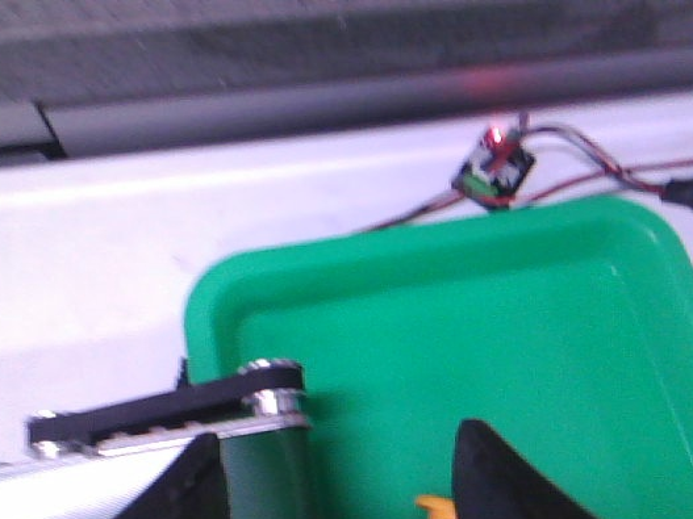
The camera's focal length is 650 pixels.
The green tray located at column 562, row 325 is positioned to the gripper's right.
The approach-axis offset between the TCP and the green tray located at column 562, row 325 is 22.4 centimeters.
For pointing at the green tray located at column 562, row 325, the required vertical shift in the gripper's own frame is down.
